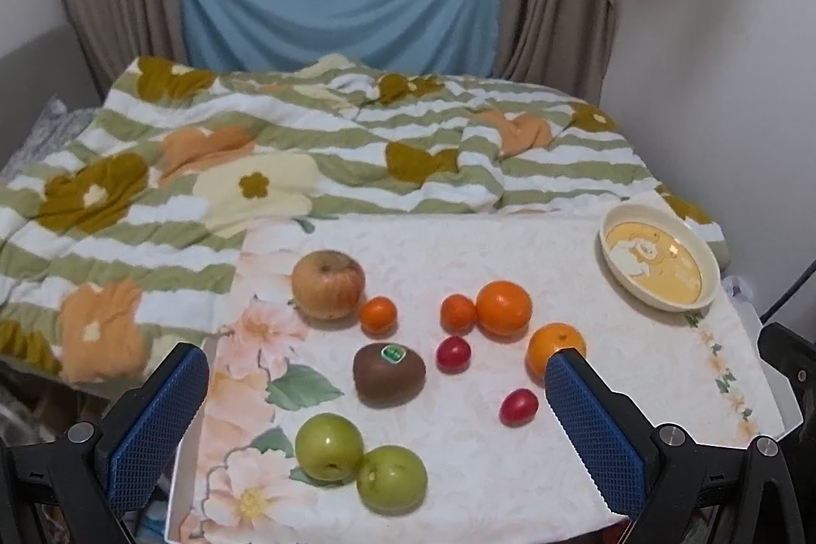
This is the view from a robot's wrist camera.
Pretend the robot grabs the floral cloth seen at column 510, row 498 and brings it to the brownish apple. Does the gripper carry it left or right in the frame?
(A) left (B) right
A
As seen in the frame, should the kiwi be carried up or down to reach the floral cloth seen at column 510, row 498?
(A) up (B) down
B
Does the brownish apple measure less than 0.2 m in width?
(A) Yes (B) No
A
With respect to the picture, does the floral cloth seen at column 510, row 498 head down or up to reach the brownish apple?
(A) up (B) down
A
